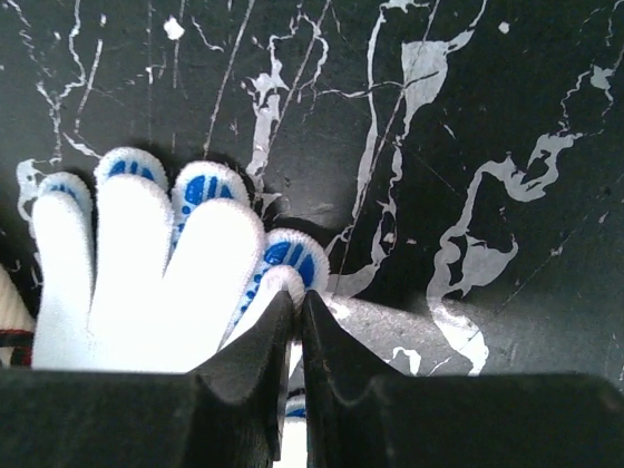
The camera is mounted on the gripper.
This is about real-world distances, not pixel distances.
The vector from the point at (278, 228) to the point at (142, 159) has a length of 5 cm.
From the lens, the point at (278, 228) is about 15 cm away.
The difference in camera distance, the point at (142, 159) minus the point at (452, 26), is 3 cm.
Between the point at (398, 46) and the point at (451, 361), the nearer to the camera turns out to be the point at (398, 46).
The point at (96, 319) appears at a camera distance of 17 cm.
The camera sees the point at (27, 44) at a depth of 16 cm.
